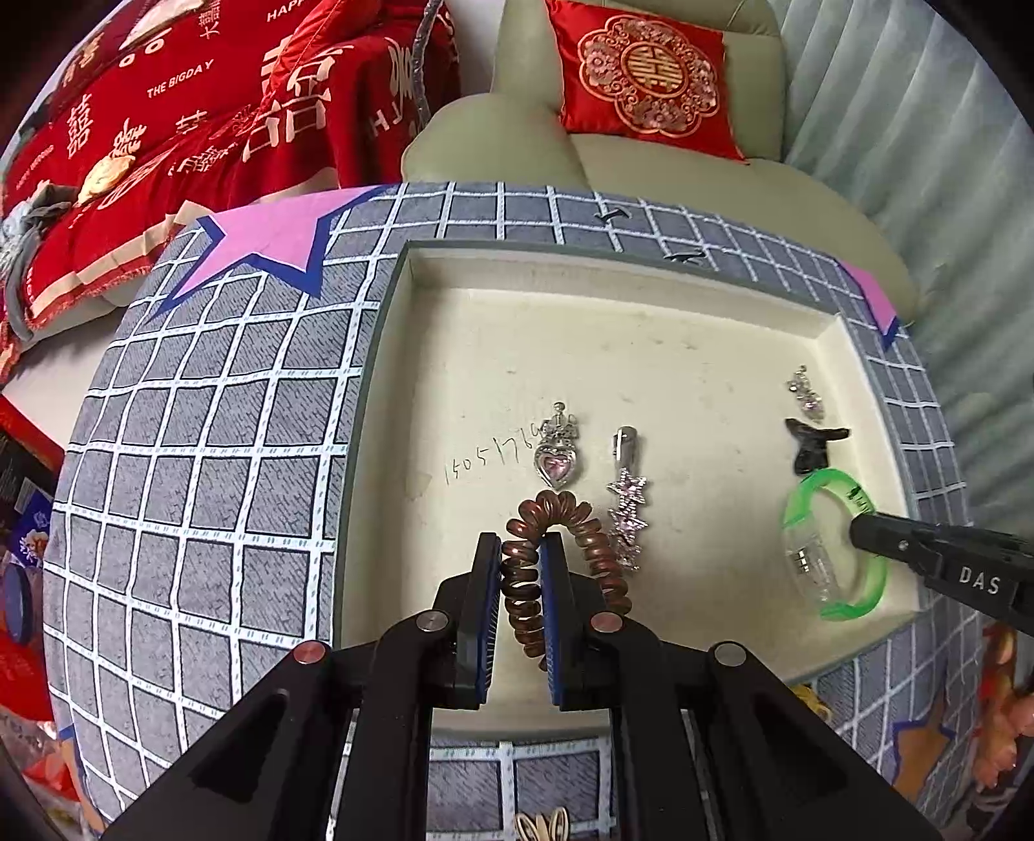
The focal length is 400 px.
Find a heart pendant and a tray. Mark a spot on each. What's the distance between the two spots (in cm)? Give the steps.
Heart pendant: at (554, 459), depth ~ 16.5 cm
Tray: at (486, 334), depth ~ 19.5 cm
Gap across the image ~ 6.9 cm
Depth gap = 19.5 - 16.5 = 3.0 cm
Distance = sqrt(gap across the image**2 + depth gap**2) = sqrt(6.9**2 + 3.0**2) = 7.5 cm
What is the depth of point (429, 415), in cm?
17.3
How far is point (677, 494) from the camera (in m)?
0.168
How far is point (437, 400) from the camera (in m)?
0.176
